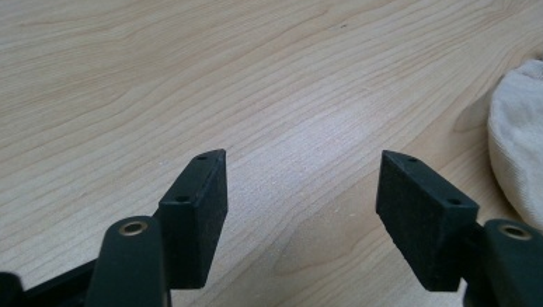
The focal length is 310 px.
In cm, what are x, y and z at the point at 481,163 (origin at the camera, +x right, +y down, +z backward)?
(11.4, 0.5, -16.3)

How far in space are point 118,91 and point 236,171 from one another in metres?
0.088

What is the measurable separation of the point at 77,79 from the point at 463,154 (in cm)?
22.6

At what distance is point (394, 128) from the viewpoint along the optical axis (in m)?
0.173

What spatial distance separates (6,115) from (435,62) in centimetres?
26.2

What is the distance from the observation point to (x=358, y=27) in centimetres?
22.4

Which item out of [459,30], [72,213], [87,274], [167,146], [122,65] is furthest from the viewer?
[459,30]

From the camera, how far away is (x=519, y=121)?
16.8cm

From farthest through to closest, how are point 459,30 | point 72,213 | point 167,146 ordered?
point 459,30 → point 167,146 → point 72,213

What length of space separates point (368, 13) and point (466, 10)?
0.083m

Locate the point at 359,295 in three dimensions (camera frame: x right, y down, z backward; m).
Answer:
(0.037, 0.059, -0.125)

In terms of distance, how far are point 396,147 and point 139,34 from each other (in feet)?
0.593

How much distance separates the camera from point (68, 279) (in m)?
0.062

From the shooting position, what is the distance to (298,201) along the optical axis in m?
0.146

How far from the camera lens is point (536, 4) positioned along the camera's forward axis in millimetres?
252

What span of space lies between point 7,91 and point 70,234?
0.103 meters

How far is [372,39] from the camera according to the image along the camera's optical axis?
8.51 inches

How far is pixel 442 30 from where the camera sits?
0.226 m

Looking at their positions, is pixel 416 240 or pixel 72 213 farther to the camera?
pixel 72 213

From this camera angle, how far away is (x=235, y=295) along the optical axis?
0.123 meters

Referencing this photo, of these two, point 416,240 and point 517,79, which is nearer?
point 416,240

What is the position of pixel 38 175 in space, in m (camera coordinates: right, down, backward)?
(-0.112, 0.011, -0.147)

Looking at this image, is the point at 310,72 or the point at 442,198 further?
the point at 310,72
